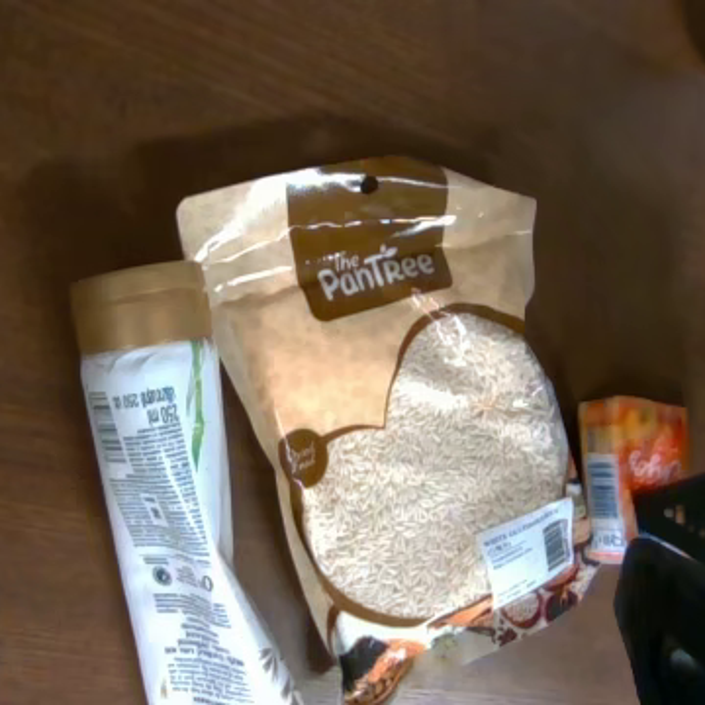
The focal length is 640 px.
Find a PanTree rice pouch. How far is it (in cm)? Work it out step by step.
Pixel: (365, 255)
Edge pixels: (337, 165), (503, 642)
Apparent size = √((503 − 337)² + (642 − 165)²) = 505 px
Real size ≈ 22.3 cm
Depth = focal length × real size ÷ apparent size = 640 × 22.3 ÷ 505 = 28.3 cm
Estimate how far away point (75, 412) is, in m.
0.25
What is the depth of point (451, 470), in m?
0.28
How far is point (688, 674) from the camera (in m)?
0.08
